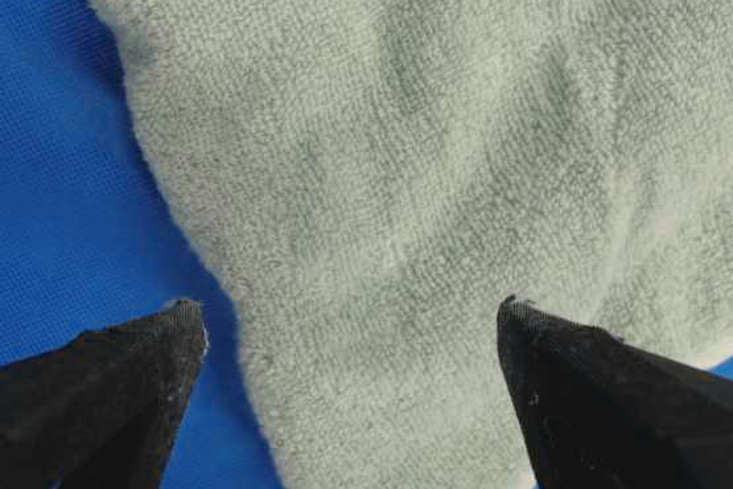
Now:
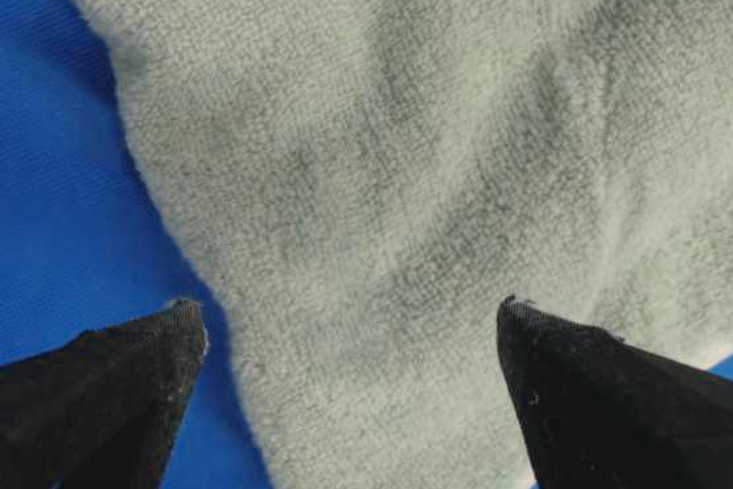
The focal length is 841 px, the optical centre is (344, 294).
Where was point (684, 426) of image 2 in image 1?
on the gripper
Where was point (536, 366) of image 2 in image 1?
on the gripper
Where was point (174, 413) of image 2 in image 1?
on the gripper
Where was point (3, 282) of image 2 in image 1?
[11, 273]
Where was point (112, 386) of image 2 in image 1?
on the gripper
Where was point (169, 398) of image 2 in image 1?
on the gripper
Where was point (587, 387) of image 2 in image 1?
on the gripper
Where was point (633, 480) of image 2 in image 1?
on the gripper
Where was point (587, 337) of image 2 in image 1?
on the gripper
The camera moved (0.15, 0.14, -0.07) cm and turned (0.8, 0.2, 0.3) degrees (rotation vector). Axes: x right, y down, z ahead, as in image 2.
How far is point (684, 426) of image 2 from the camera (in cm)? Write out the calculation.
Same point in image 1: it moves with the camera, so can't triangulate
Depth ≈ 9.6 cm
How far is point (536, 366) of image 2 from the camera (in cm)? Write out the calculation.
Same point in image 1: it moves with the camera, so can't triangulate
Depth ≈ 13.9 cm
